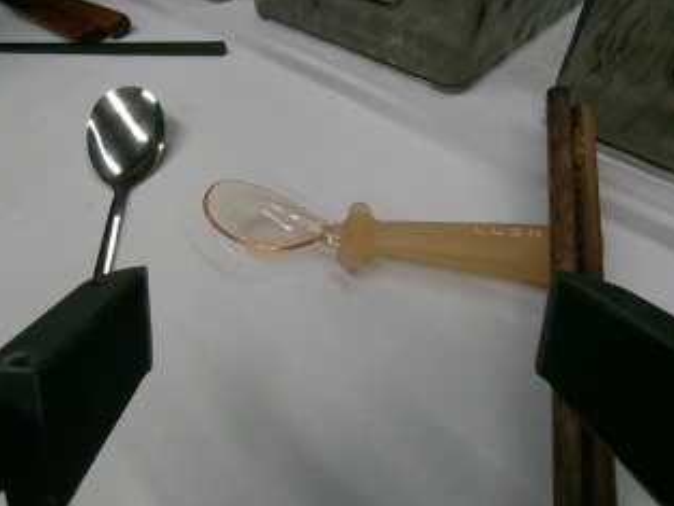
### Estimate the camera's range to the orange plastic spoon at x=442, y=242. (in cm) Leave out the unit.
15.5

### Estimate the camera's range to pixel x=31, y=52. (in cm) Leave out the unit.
28.1

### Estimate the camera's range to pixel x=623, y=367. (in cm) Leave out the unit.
7.7

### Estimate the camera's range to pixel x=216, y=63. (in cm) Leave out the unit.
25.4

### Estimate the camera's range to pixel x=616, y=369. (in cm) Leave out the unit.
7.9

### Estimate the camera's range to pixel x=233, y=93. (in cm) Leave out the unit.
23.4

